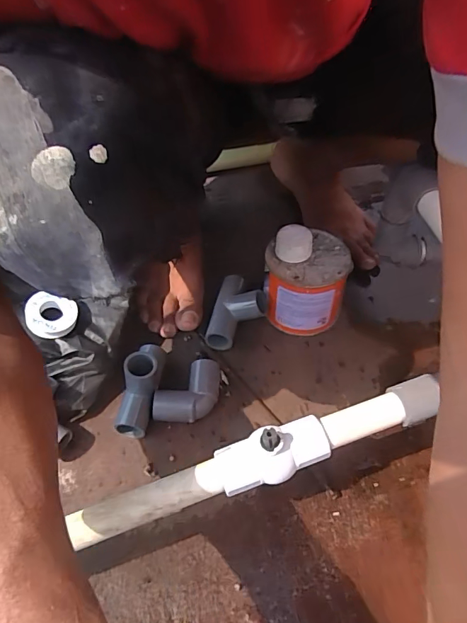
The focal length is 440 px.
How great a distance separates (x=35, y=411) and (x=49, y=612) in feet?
0.363

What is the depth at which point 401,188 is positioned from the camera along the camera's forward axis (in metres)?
0.441

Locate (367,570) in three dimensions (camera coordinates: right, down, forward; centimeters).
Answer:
(11.8, 22.7, 38.3)

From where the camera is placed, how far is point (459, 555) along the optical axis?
14.4cm

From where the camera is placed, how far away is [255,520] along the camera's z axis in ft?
1.335

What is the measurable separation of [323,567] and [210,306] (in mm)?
322

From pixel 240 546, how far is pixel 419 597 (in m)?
0.157

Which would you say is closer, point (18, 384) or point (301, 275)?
point (18, 384)

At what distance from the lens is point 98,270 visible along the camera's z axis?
228 mm

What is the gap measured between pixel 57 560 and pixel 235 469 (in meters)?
0.158

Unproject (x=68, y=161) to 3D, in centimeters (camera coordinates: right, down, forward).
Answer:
(-7.2, -6.6, 19.1)

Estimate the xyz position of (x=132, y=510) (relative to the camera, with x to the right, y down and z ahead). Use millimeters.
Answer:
(-76, 149, 327)

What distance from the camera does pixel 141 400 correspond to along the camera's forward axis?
0.464m

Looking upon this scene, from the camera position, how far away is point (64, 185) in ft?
0.641

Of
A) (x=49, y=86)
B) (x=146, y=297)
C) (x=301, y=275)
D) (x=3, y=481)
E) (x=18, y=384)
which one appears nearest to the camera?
(x=49, y=86)

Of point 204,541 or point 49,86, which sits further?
point 204,541

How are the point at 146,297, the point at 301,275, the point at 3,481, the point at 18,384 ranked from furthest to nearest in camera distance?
the point at 146,297, the point at 301,275, the point at 18,384, the point at 3,481

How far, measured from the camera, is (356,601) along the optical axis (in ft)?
1.207

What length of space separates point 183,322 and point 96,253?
1.061 feet

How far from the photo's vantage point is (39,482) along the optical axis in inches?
9.15

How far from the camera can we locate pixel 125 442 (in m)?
0.461

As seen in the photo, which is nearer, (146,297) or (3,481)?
(3,481)

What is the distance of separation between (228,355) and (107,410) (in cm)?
15.2
